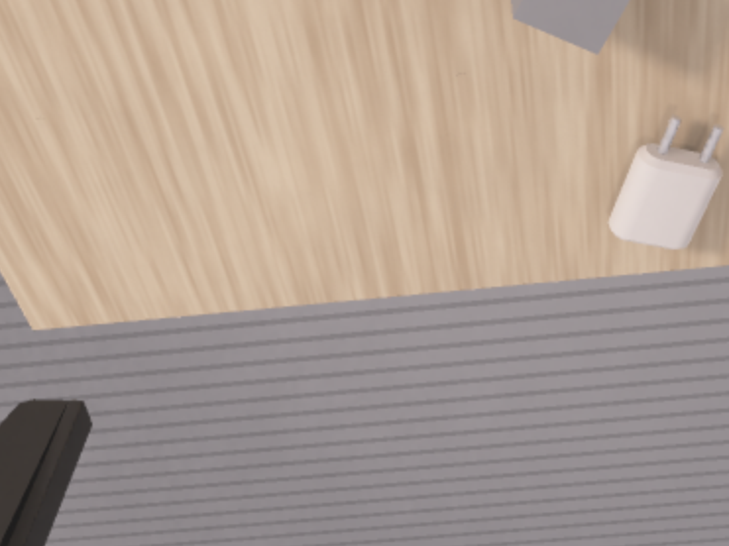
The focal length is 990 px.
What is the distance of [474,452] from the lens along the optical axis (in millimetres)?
1623

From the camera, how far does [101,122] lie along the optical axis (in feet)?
1.426

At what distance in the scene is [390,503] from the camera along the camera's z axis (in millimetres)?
1724

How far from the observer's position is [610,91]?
0.405 metres

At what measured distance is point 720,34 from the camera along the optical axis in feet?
1.262

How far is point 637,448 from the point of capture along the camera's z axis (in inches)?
62.71

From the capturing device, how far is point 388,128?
425 millimetres
